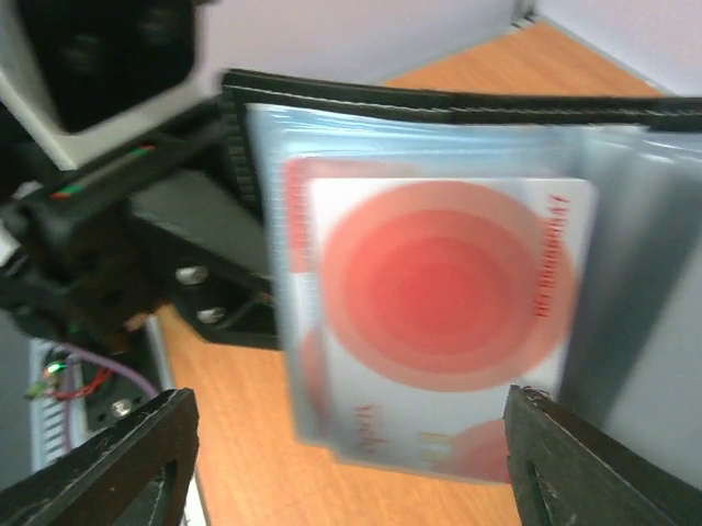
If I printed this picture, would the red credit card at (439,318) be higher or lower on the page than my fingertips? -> higher
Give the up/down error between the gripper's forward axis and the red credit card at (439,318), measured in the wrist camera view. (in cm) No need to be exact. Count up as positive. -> 2
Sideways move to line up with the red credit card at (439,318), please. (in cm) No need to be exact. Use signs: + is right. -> 2
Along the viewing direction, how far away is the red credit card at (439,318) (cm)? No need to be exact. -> 9
